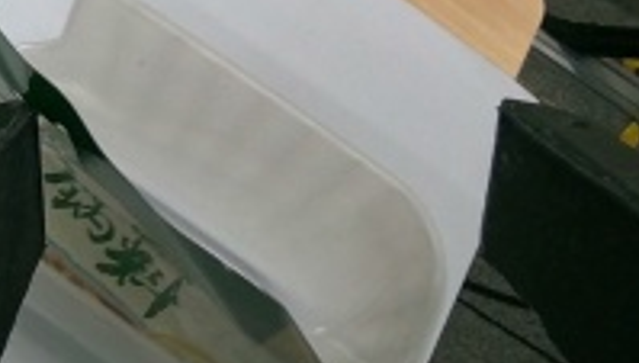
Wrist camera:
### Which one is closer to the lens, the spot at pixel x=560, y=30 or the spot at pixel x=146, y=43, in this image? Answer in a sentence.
Of the two, the spot at pixel x=560, y=30 and the spot at pixel x=146, y=43, the one nearest the camera is the spot at pixel x=146, y=43.

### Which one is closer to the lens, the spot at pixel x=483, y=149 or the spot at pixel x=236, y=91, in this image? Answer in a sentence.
Of the two, the spot at pixel x=483, y=149 and the spot at pixel x=236, y=91, the one nearest the camera is the spot at pixel x=236, y=91.

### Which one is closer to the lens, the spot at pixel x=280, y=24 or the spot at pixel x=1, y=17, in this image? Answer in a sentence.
Of the two, the spot at pixel x=280, y=24 and the spot at pixel x=1, y=17, the one nearest the camera is the spot at pixel x=1, y=17.

